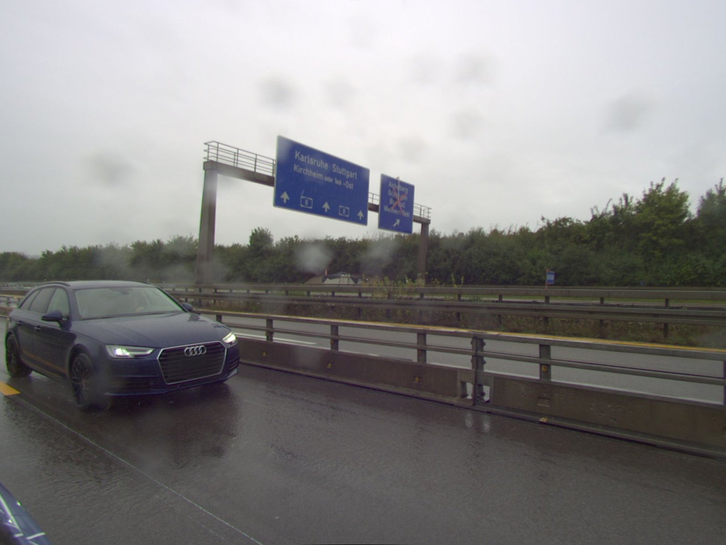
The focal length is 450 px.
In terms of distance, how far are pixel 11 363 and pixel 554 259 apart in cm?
3562

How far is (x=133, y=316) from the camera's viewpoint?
240 inches

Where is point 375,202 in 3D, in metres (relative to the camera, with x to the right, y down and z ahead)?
(0.89, -5.05, 33.79)

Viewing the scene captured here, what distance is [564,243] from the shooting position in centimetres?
3705

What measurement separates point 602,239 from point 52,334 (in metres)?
37.8

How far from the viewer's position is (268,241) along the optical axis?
209 feet

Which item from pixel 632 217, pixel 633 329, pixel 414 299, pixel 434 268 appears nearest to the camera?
pixel 633 329

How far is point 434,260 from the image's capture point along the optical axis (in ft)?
142

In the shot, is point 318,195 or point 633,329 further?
point 318,195

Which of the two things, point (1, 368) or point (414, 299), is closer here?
point (1, 368)

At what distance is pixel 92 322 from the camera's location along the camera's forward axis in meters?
5.66

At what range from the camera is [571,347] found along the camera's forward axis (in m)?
9.09

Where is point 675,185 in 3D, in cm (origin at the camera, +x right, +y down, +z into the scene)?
(2239, -605, 3273)

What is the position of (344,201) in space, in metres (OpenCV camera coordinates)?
(-1.36, -4.91, 32.24)

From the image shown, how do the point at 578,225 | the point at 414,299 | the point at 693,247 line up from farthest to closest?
the point at 578,225 > the point at 693,247 > the point at 414,299

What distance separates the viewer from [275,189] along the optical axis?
27.4 m

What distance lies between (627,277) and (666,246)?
11.1 feet

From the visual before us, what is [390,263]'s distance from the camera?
47602 mm

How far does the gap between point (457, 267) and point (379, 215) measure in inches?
367

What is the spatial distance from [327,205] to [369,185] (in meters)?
3.96

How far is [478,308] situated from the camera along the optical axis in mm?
13000

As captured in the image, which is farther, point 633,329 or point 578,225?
point 578,225

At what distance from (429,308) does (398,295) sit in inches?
48.2
